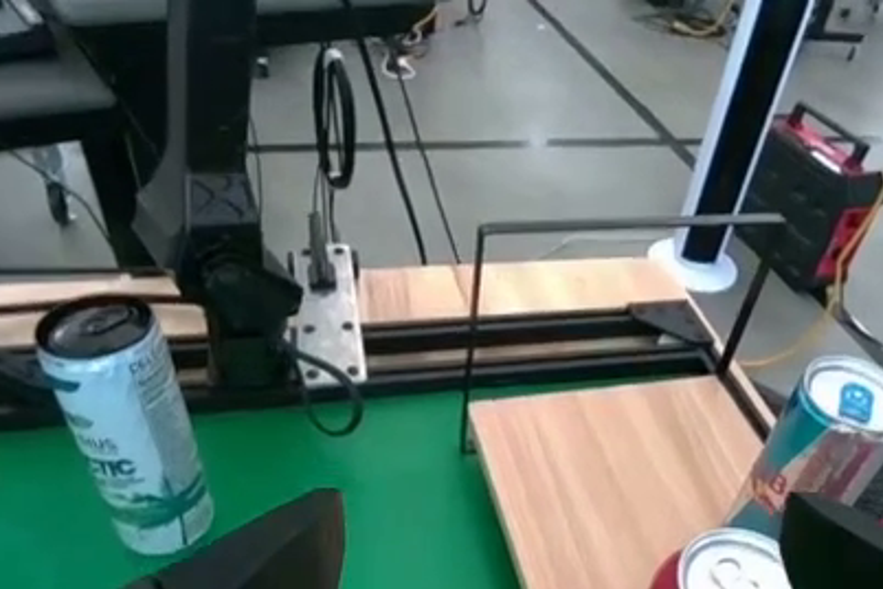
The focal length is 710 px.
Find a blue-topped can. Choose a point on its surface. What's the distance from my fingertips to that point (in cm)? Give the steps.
Where the fingertips would meet: pixel (570, 517), depth ~ 10.9 cm
Blue-topped can: pixel (851, 409), depth ~ 32.5 cm
Forward = object depth - fingertip depth = 32.5 - 10.9 = 21.6 cm
Right of the fingertips ~ 15.1 cm
Down from the fingertips ~ -1.3 cm
Distance = sqrt(forward**2 + right**2 + down**2) = sqrt(21.6**2 + 15.1**2 + (-1.3)**2) = 26.4 cm
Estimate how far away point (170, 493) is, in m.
0.40
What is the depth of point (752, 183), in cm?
245.2
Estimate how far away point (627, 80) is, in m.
3.68
